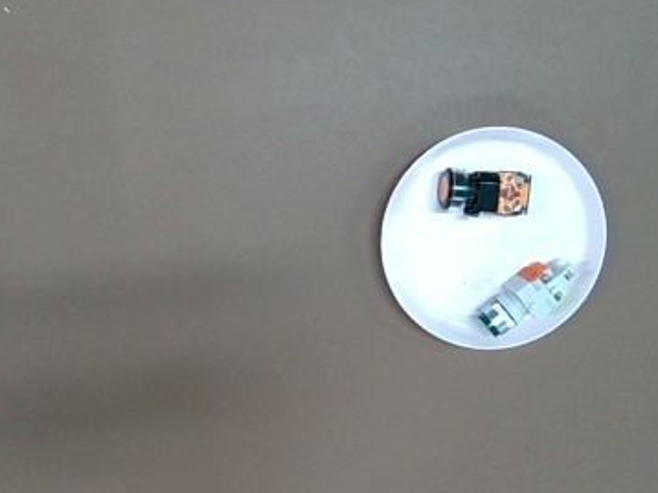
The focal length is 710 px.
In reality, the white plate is 7 in wide.
